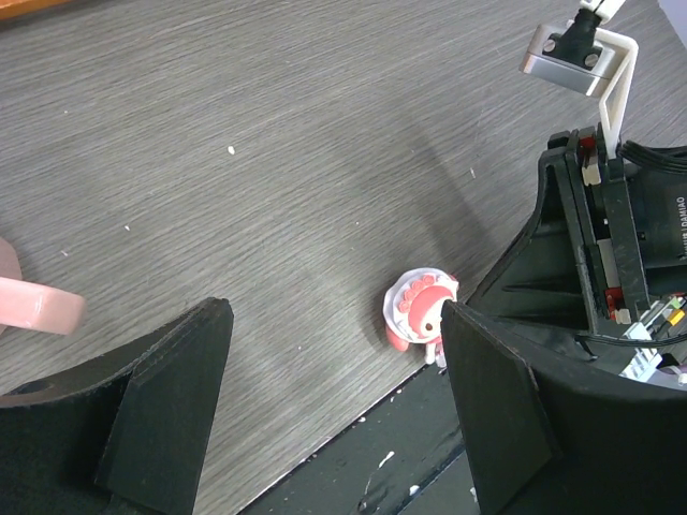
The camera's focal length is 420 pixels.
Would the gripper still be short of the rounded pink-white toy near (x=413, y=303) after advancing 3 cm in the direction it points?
Yes.

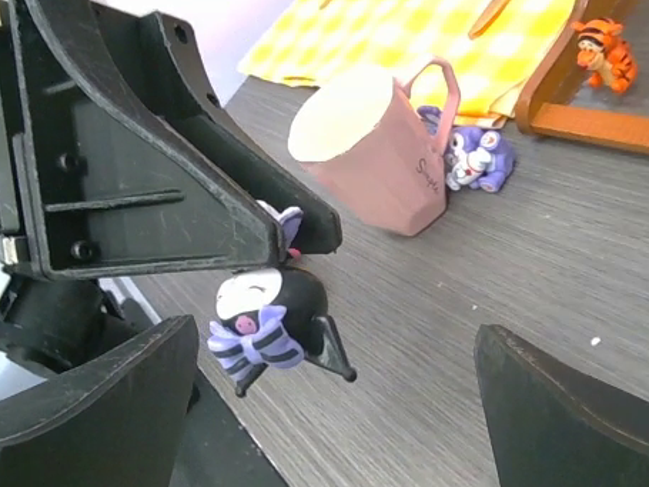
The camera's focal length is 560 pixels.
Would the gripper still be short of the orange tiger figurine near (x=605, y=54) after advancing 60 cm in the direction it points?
No.

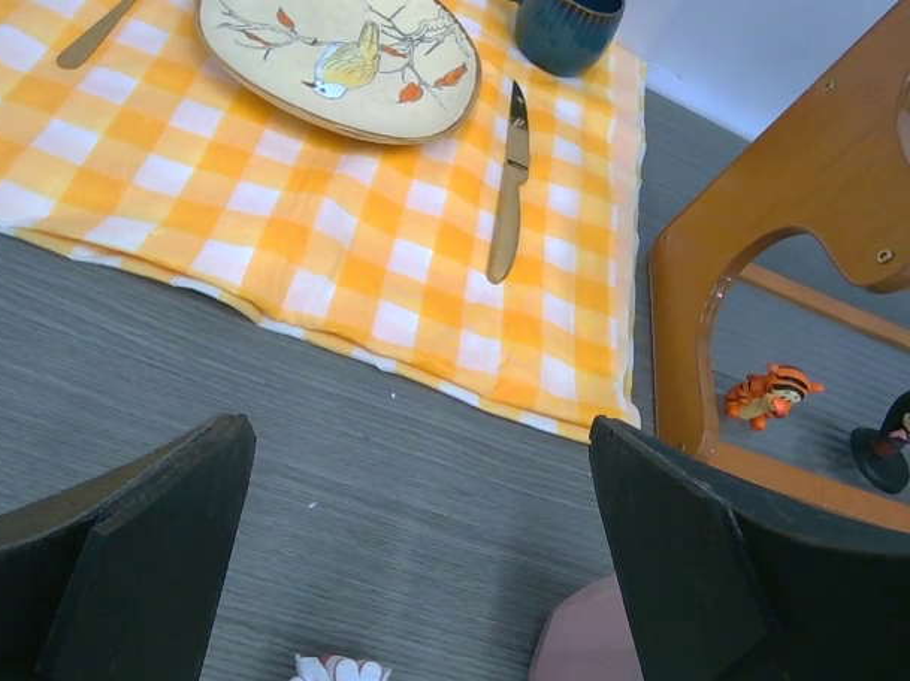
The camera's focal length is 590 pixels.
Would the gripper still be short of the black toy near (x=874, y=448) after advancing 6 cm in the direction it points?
Yes.

